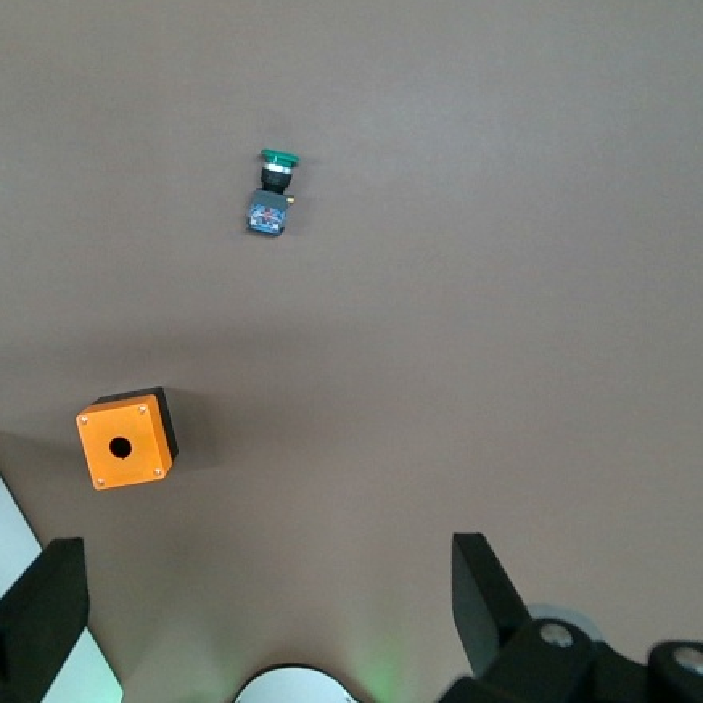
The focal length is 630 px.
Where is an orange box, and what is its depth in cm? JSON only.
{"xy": [126, 433], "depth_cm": 59.7}
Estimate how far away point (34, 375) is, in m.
0.654
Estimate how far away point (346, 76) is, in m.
0.597
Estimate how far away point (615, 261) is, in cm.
62.2
